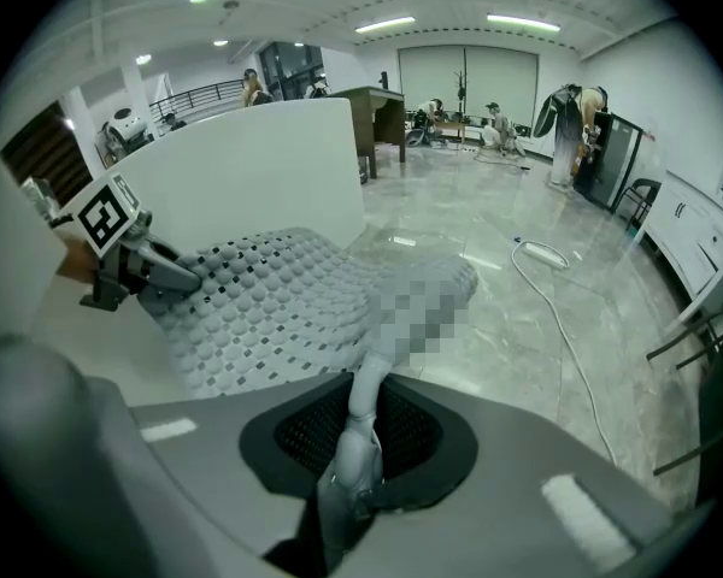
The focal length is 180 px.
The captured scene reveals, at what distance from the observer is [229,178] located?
0.299m

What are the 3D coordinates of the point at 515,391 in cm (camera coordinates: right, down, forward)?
(37.1, 25.8, 32.6)

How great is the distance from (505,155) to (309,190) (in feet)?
12.337

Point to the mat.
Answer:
(265, 311)

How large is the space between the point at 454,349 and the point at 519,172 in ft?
8.108

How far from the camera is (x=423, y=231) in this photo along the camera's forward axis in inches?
31.09

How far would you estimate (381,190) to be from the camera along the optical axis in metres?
1.194

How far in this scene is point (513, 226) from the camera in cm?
74.9

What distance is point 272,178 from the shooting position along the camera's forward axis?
38.6 cm

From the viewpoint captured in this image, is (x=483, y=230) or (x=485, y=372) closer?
(x=485, y=372)

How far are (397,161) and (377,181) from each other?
0.813 metres

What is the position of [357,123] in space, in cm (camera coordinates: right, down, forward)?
(-4.4, -129.2, 110.1)

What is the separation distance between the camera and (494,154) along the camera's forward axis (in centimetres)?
216.9

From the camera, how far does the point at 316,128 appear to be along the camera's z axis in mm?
414

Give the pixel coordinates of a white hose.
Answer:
(551, 305)

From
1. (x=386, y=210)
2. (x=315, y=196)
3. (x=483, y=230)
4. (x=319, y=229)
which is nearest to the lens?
(x=315, y=196)

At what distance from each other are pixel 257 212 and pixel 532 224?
1295mm

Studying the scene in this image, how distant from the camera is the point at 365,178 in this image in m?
1.372

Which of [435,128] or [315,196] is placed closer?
[315,196]
